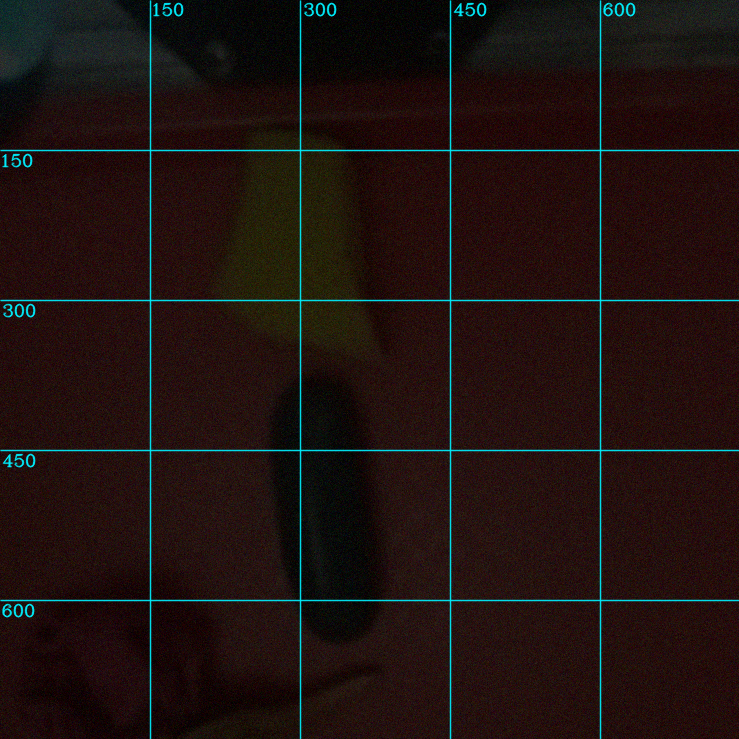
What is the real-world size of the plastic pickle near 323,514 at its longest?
about 7.1 cm
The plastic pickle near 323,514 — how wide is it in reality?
about 2.6 cm
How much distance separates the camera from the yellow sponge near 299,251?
about 24.6 cm
